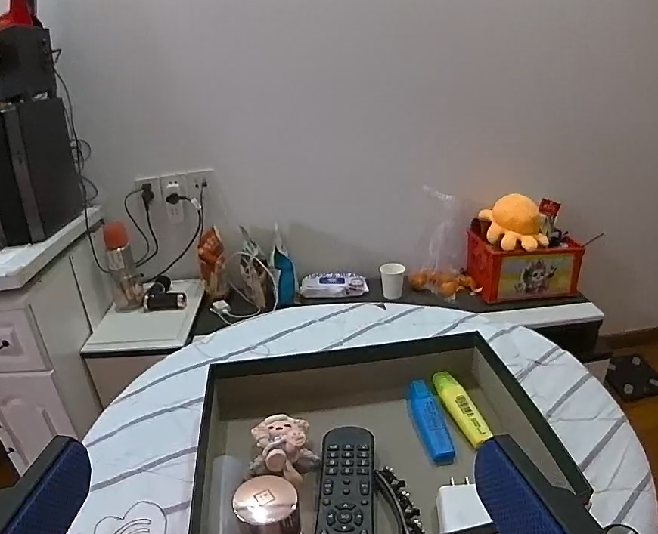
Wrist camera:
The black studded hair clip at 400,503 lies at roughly 0.320 meters from the camera.
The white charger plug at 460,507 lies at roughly 0.301 meters from the camera.
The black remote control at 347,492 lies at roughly 0.330 meters from the camera.
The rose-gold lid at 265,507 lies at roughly 0.280 meters from the camera.
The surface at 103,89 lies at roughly 1.204 meters from the camera.
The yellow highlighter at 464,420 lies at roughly 0.404 meters from the camera.
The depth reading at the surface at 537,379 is 0.472 meters.
